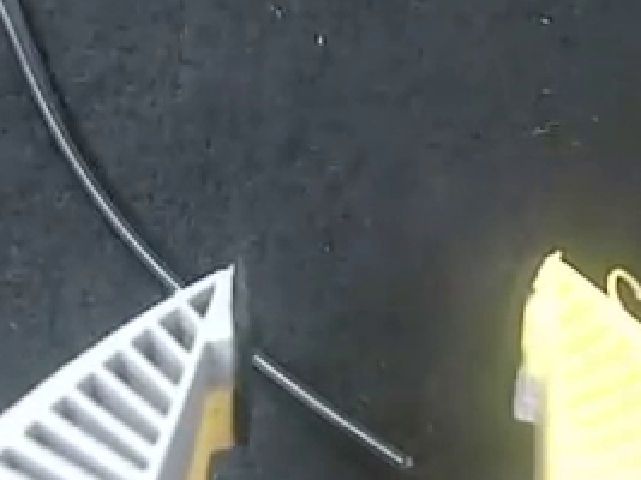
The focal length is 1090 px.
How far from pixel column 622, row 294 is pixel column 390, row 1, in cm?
7 cm.
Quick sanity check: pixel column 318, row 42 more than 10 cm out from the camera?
Yes.
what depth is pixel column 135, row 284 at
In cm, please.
18 cm.
